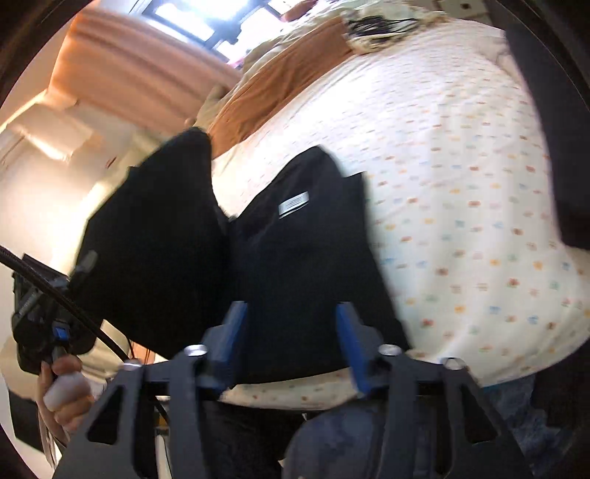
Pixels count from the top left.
(1) How far does the camera sit from the surface at (125, 94)? I need it in millimeters. No need to be exact. Answer in a sentence.
Solution: The depth of the surface at (125, 94) is 1142mm.
(2) Say the depth of the surface at (256, 110). I need it in millimeters. No need to be exact. Answer in a sentence.
Solution: In this image, the depth of the surface at (256, 110) is roughly 789mm.
(3) Checking: how far is the surface at (143, 155) from my camera right now? I need it in millimeters. No need to be exact. Answer in a sentence.
Solution: The depth at the surface at (143, 155) is 1517mm.
(4) Does the camera see the surface at (255, 126) at a greater distance than the surface at (394, 388)?
Solution: yes
(5) Tell me how far into the scene the surface at (210, 374) sits, measured from the camera. I need it in millimeters. No need to be exact. Answer in a sentence.
Solution: From the viewpoint of this photo, the surface at (210, 374) is 70mm away.
(6) distance camera the surface at (172, 71)
I need it in millimeters. No need to be exact. Answer in a sentence.
Solution: The z-distance from the camera to the surface at (172, 71) is 1089mm.
(7) How far are the surface at (256, 110) and the surface at (255, 126) from each other? I need it in millimeters. No need to be exact. Answer in a sentence.
Solution: The surface at (255, 126) lies at a distance from the surface at (256, 110) of about 71mm.
